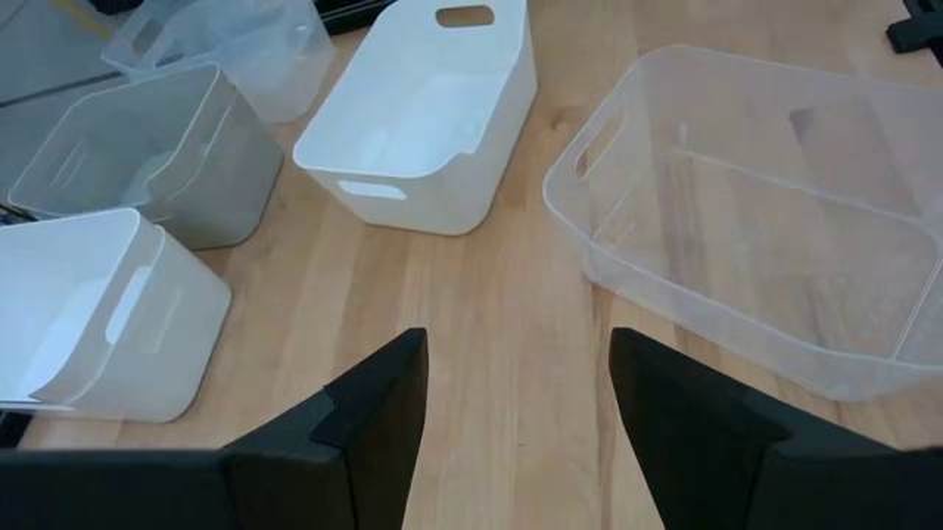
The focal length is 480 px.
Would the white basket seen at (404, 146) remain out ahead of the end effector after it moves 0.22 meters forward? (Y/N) Y
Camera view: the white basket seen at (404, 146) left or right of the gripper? left
